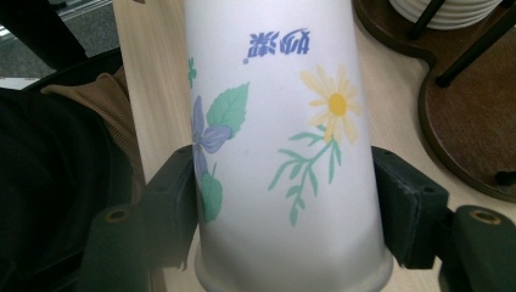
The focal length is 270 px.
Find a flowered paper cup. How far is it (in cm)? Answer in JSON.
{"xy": [291, 224], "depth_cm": 5.3}
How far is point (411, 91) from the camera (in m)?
0.176
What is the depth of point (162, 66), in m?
0.203
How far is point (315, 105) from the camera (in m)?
0.056
